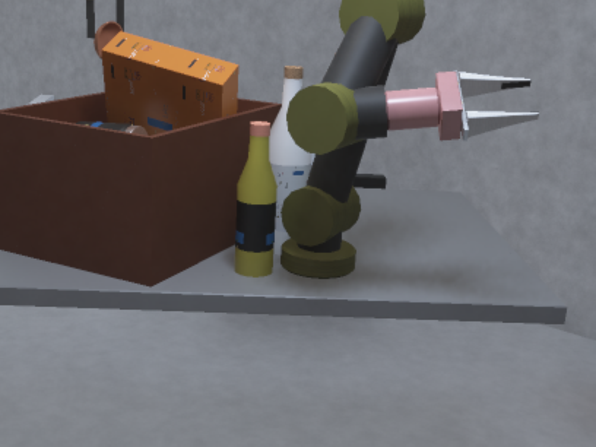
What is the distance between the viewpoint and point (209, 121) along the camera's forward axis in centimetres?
138.4

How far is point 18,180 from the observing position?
1369mm

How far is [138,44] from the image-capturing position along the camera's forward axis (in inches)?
56.82

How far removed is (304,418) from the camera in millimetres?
2888

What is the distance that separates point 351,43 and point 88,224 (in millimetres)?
464

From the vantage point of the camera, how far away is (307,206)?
1364 mm

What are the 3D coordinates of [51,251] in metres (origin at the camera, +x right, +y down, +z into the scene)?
(-0.379, 0.044, 1.373)

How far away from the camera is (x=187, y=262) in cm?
138.7

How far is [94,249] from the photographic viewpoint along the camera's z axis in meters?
1.335

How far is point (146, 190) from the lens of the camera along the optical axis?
1267 mm

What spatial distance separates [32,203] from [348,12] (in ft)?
1.812

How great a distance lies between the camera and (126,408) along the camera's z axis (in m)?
2.875

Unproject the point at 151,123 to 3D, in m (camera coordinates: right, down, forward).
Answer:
(-0.243, -0.165, 1.487)

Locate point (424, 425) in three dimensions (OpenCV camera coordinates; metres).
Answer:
(0.407, 0.652, 2.895)
